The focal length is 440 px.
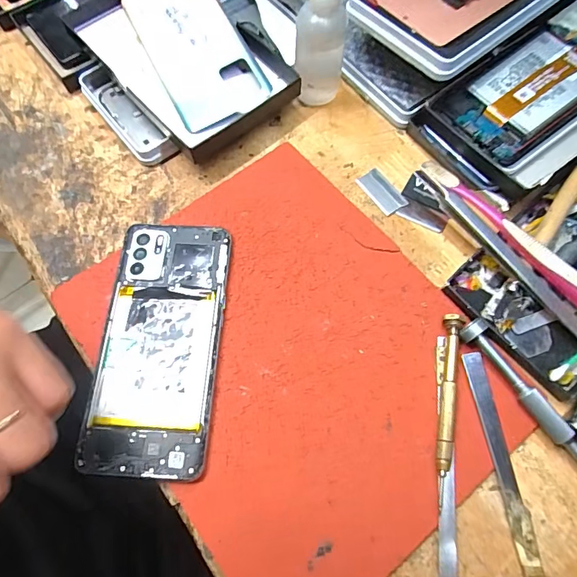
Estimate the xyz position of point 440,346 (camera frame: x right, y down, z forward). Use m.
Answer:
(0.094, 0.036, 0.270)

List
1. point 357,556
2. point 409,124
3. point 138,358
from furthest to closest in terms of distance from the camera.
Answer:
point 409,124
point 138,358
point 357,556

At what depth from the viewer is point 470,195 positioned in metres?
0.29

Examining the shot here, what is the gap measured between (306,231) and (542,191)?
0.16 meters

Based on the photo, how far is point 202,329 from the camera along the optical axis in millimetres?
271

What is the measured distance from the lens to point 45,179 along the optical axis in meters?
0.33

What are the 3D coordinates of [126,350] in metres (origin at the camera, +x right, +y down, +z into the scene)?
(-0.099, 0.038, 0.267)

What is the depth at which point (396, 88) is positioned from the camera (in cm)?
33.6

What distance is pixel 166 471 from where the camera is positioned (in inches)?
9.48

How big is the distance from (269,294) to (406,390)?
105 mm

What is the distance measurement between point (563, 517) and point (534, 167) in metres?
0.22

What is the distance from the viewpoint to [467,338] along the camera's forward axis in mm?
262

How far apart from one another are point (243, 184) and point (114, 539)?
0.31 meters

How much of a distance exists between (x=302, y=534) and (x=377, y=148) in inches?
10.52

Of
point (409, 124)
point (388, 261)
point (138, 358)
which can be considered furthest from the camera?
point (409, 124)

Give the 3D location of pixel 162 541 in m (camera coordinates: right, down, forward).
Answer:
(-0.108, 0.218, 0.374)

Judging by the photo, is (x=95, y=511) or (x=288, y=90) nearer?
(x=288, y=90)

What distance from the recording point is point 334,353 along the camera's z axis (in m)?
0.27

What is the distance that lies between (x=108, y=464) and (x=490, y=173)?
307 mm

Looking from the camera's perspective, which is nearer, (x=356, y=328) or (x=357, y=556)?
(x=357, y=556)

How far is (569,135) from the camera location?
0.30m

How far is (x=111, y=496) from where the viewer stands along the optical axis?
0.37 metres

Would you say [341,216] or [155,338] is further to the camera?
[341,216]
